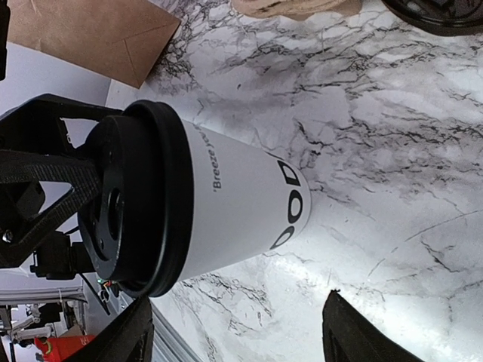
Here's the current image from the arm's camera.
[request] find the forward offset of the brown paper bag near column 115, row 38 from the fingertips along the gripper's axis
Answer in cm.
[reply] 27.4 cm
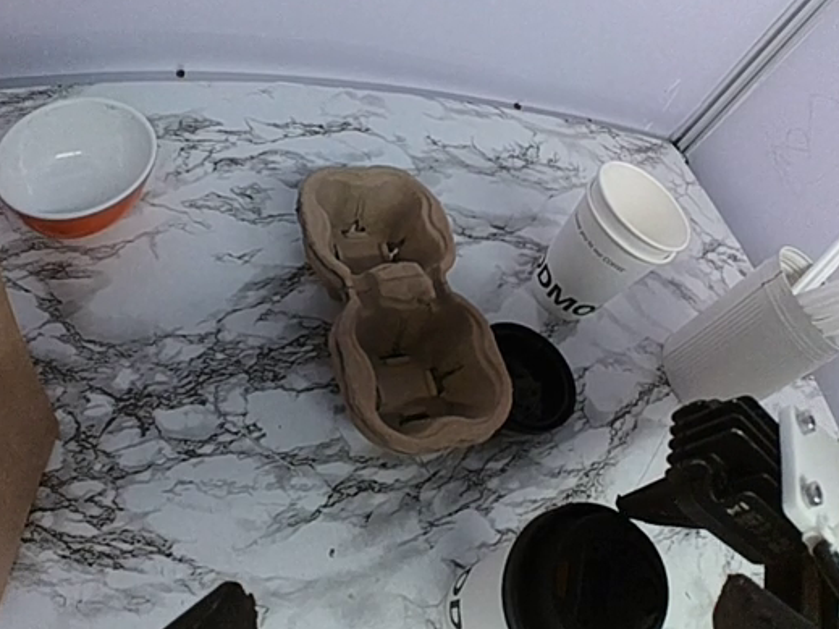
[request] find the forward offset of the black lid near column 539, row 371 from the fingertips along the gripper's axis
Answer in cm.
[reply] 31.0 cm
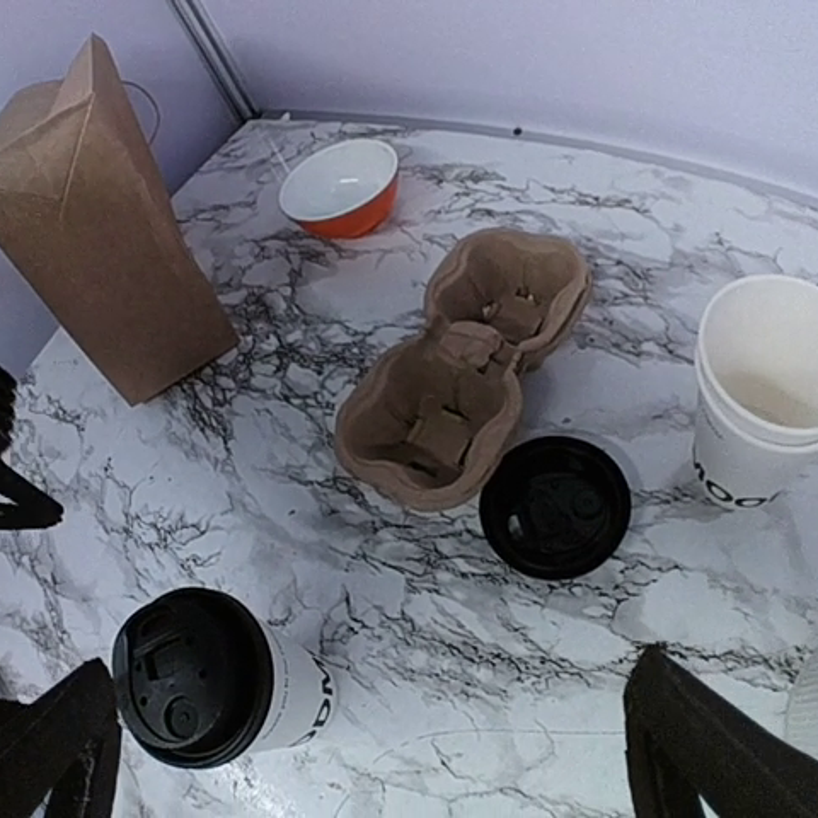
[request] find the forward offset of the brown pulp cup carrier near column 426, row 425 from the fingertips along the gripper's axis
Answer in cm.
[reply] 28.7 cm
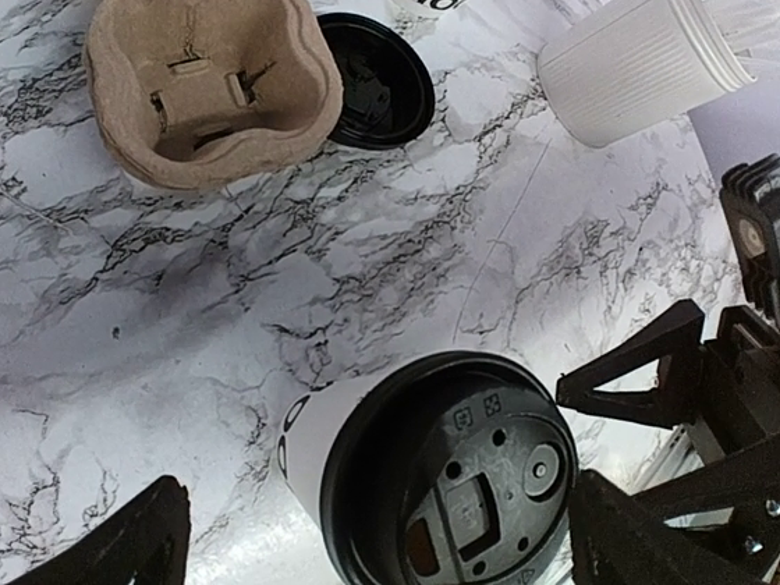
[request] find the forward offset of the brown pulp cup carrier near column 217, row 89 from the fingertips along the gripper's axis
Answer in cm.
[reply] 16.6 cm
